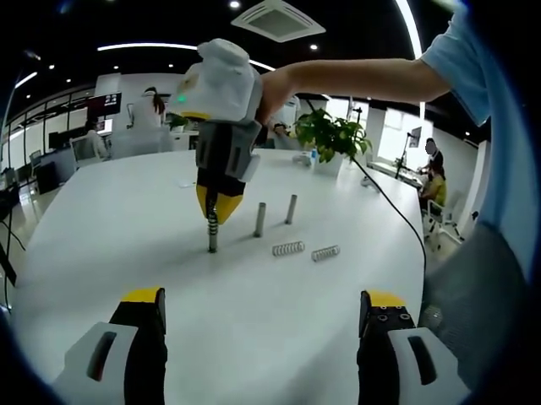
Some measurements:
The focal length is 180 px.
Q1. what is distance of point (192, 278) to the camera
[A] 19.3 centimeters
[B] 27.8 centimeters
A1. A

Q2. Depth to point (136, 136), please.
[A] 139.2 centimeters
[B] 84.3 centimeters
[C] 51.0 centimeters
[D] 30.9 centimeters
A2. B

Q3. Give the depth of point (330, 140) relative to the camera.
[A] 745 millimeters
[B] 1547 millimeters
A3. A

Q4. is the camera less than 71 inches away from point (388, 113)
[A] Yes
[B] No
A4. B

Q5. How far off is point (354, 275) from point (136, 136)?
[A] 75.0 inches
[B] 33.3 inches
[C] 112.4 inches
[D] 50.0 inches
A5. D

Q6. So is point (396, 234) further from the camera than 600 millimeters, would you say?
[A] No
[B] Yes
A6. A

